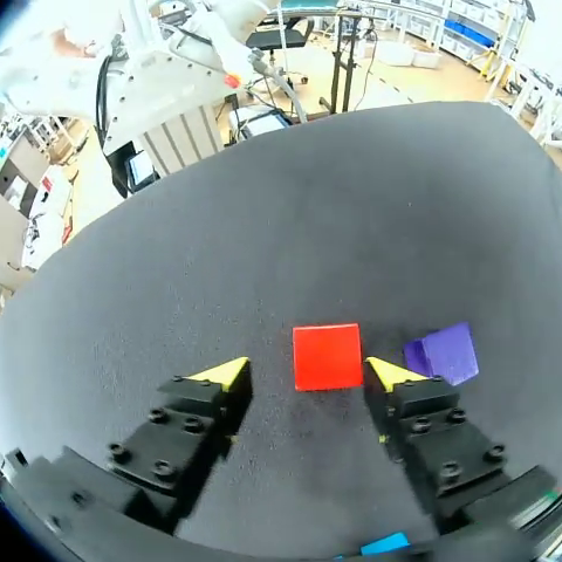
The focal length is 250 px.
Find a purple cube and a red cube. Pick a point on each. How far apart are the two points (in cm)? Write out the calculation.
Purple cube: at (444, 355), depth ~ 10.6 cm
Red cube: at (327, 357), depth ~ 10.6 cm
Difference in the image plane ~ 5.9 cm
Depth difference = 10.6 - 10.6 = 0.0 cm
Straight-line distance = sqrt(difference in the image plane**2 + depth difference**2) = sqrt(5.9**2 + 0.0**2) = 5.9 cm
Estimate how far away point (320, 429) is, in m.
0.118
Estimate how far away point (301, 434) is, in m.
0.117
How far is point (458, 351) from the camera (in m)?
0.106
